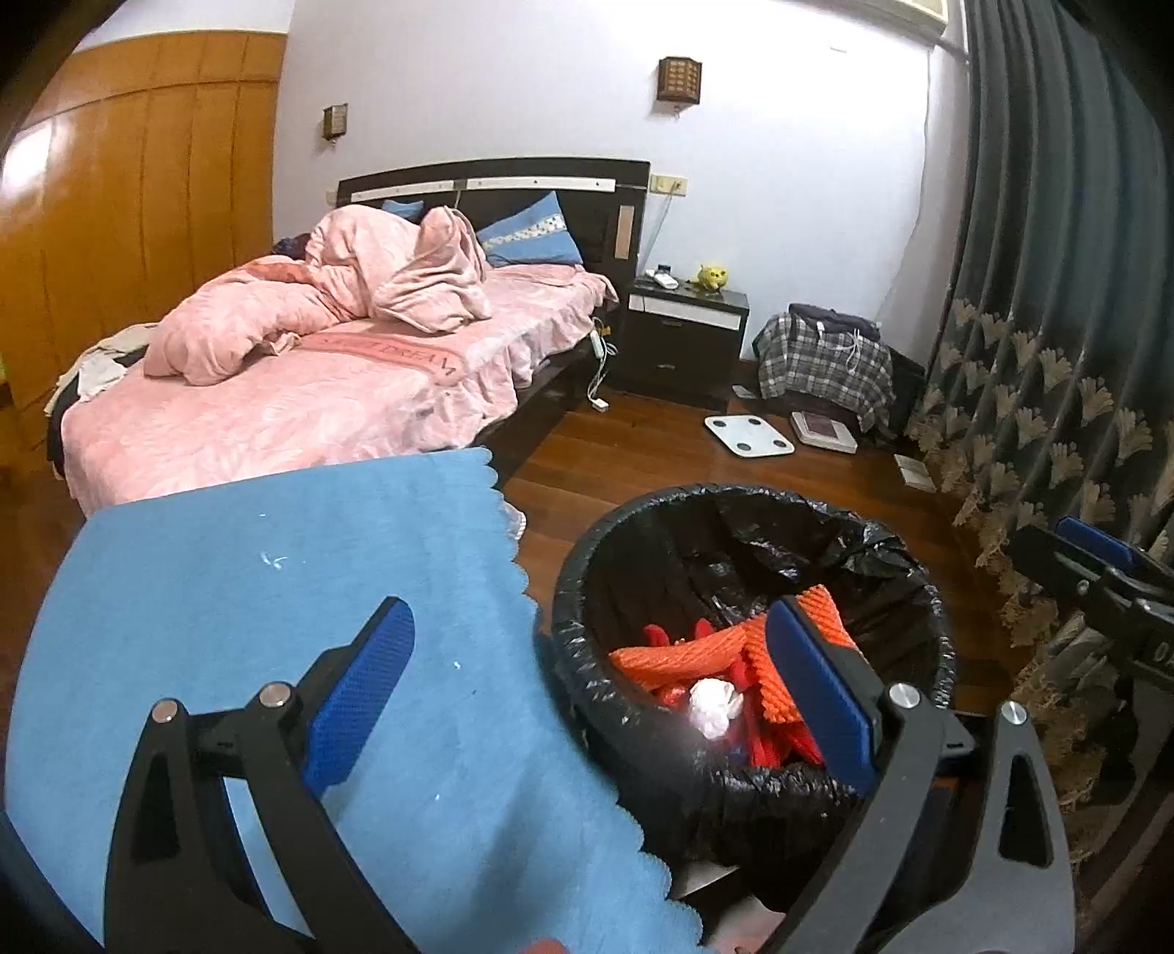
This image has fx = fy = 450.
the black bag @ <674, 558>–the dark nightstand @ <679, 339> distance - 1.475m
the dark nightstand @ <679, 339> breadth - 0.501m
range to the dark nightstand @ <679, 339> - 1.730m
measured distance the plaid bag @ <845, 369> to the blue cloth @ <475, 813> - 1.980m
nearest pick (the blue cloth @ <475, 813>, the black bag @ <674, 558>) - The blue cloth
